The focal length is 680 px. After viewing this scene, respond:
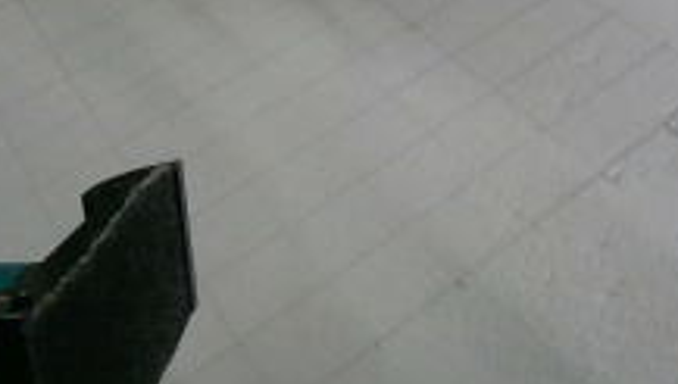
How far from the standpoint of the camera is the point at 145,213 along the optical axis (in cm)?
9.2

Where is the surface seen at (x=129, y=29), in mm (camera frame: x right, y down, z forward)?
(-70, -55, 233)

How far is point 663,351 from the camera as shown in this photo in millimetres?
137

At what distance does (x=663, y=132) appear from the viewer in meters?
0.170

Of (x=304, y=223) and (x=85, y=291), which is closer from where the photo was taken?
(x=85, y=291)

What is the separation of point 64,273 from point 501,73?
147 millimetres

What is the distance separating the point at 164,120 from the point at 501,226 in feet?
0.341

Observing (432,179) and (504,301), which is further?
(432,179)

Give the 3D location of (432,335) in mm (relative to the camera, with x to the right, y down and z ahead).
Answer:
(21, 31, 148)

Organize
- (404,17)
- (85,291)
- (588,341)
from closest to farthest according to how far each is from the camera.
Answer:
(85,291), (588,341), (404,17)

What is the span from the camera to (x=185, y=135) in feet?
0.650

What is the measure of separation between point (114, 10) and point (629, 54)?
0.564 feet

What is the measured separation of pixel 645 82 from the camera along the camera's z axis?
0.181m

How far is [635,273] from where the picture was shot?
0.485 ft

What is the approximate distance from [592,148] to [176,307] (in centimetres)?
11.6

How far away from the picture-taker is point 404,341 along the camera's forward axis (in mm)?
148

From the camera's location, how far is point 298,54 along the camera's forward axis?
0.211m

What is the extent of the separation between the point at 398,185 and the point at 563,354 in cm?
5.9

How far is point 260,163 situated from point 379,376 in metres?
0.069

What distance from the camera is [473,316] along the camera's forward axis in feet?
0.489

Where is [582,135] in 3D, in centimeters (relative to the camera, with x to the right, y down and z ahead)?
(6.4, -1.5, 17.3)

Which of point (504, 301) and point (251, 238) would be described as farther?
point (251, 238)

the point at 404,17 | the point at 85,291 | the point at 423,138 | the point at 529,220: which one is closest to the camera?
the point at 85,291
